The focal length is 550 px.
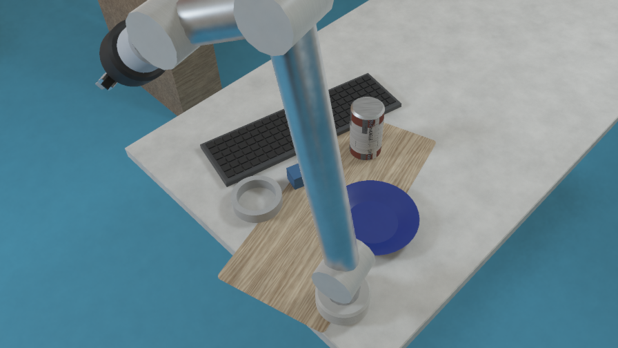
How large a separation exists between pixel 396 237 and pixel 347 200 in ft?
0.956

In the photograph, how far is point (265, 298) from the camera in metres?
0.935

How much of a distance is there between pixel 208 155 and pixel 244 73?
1.628m

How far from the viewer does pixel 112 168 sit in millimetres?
2313

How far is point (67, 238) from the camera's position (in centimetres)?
208.5

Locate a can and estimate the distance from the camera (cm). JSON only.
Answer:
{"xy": [366, 128], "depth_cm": 106.0}

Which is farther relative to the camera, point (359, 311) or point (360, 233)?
point (360, 233)

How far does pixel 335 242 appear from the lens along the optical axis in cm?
76.4

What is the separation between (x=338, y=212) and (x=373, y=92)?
58.3 cm

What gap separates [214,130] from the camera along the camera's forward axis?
3.967ft

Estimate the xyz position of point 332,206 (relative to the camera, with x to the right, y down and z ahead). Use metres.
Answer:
(0.031, 0.042, 0.714)

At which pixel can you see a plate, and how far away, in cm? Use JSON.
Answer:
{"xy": [382, 215], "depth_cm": 103.6}

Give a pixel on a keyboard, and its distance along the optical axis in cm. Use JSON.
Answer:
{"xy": [274, 134], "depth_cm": 117.4}

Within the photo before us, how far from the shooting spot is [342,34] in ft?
4.690

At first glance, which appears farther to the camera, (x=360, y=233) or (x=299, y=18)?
(x=360, y=233)

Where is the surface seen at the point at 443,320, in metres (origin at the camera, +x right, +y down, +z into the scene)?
(0.443, 0.482, 1.816)

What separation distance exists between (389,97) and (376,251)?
415 millimetres

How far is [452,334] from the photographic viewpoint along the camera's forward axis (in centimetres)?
178.1

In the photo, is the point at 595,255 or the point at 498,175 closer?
the point at 498,175

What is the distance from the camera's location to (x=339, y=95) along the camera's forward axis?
4.102 feet
